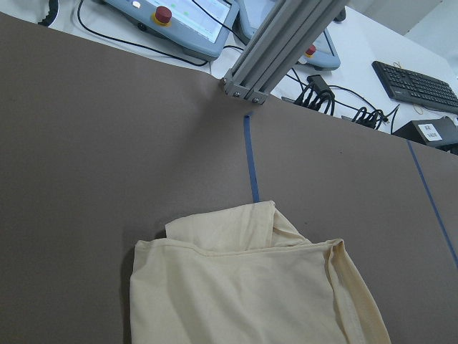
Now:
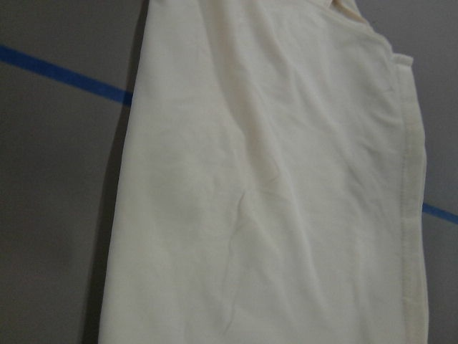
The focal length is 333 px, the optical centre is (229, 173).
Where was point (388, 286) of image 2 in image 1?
out of view
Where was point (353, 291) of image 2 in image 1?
out of view
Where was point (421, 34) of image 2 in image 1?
[344, 216]
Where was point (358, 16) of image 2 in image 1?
[295, 234]
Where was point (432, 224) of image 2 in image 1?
out of view
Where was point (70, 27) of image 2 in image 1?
out of view
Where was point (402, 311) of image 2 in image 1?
out of view
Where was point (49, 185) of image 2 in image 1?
out of view
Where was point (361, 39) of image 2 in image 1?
[303, 256]
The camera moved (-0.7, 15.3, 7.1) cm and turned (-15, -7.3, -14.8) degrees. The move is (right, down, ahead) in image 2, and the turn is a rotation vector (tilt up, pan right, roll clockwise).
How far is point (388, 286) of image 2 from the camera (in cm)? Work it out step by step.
Match in image 1: out of view, so can't triangulate
Estimated depth: about 30.6 cm
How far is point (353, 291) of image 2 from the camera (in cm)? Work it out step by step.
Match in image 1: out of view, so can't triangulate
Estimated depth: about 28.8 cm
